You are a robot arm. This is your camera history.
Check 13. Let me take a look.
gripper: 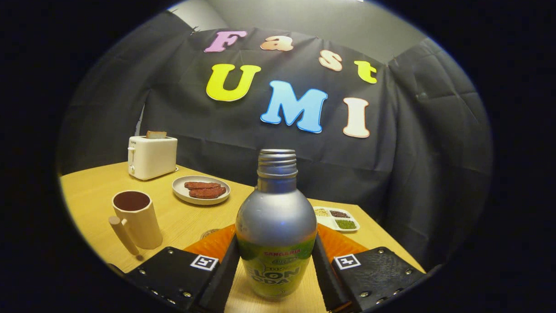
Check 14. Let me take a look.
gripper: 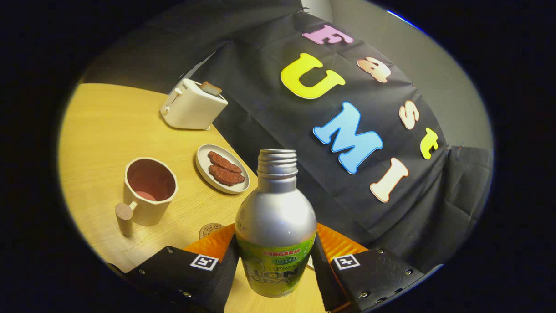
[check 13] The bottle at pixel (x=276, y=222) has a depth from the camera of 0.086 m.
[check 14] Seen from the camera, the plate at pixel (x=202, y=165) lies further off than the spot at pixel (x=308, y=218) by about 0.295 m.
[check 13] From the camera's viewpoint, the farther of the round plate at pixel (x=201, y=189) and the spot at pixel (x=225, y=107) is the spot at pixel (x=225, y=107).
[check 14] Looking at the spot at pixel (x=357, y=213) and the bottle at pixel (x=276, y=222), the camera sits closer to the bottle at pixel (x=276, y=222).
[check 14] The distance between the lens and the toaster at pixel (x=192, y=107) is 0.397 m.
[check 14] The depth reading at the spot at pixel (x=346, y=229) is 0.696 m.
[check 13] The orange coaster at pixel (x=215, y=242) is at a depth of 0.091 m.
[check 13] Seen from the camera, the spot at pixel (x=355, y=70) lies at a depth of 0.750 m.
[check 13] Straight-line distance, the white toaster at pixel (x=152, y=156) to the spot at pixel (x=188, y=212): 0.318 m.
